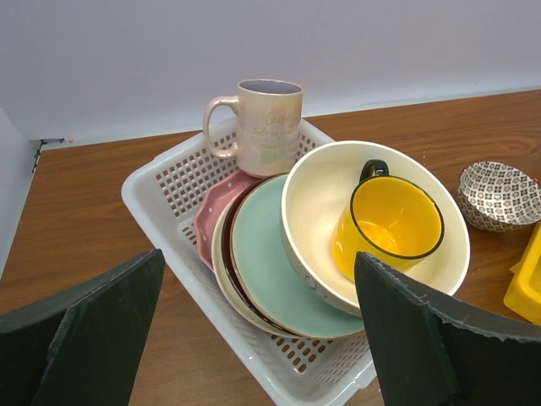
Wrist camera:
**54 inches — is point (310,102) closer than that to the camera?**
yep

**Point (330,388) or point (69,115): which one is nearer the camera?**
point (330,388)

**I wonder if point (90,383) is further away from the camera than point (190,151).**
nope

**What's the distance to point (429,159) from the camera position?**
roughly 22.8 inches

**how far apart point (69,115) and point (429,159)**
roughly 25.3 inches

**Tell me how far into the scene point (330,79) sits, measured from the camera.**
roughly 24.8 inches

